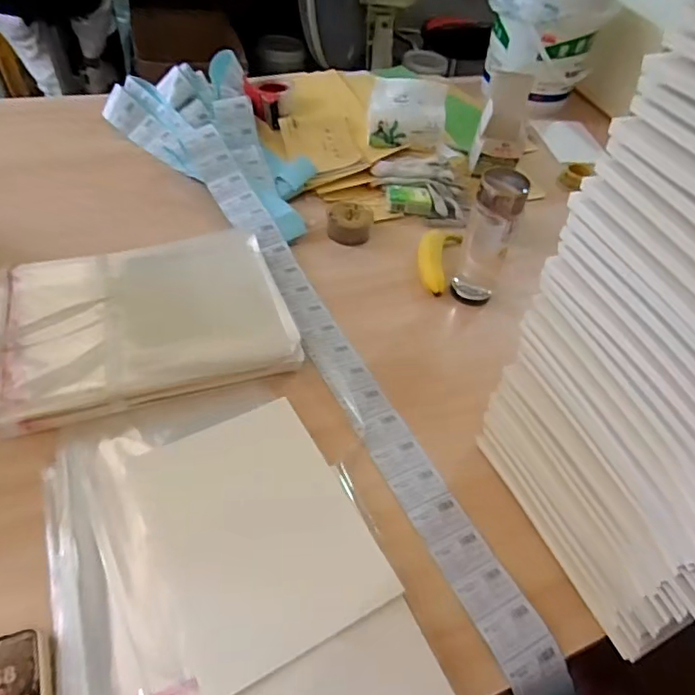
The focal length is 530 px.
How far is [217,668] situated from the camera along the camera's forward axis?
43.8 centimetres

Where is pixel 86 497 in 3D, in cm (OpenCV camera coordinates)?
(-25.8, 14.9, 53.6)

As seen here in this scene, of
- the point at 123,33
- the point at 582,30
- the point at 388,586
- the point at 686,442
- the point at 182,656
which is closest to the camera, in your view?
the point at 686,442

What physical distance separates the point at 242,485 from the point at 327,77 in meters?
0.97

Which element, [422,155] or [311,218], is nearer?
[311,218]

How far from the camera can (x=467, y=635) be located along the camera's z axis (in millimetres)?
473

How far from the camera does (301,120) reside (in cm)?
106.9

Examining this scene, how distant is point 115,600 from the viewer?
468mm

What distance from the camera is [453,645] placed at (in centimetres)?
46.5

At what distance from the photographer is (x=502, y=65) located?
4.101ft

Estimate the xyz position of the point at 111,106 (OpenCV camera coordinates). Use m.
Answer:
(-0.441, -0.450, 1.049)

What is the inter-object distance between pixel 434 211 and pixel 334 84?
44.3 centimetres

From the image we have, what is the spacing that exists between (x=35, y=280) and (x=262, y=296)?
286 mm

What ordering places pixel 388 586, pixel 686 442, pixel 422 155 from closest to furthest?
1. pixel 686 442
2. pixel 388 586
3. pixel 422 155

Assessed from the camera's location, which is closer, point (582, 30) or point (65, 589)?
point (65, 589)

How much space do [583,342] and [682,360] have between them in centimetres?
8.8

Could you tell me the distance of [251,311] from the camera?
2.235 feet

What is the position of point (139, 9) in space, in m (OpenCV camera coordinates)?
(-0.902, -1.470, 2.450)

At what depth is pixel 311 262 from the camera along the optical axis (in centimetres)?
84.9

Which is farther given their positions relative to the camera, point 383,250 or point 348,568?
point 383,250

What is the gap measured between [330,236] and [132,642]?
62.4cm

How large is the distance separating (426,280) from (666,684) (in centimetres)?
83.5

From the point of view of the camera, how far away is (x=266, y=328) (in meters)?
0.67
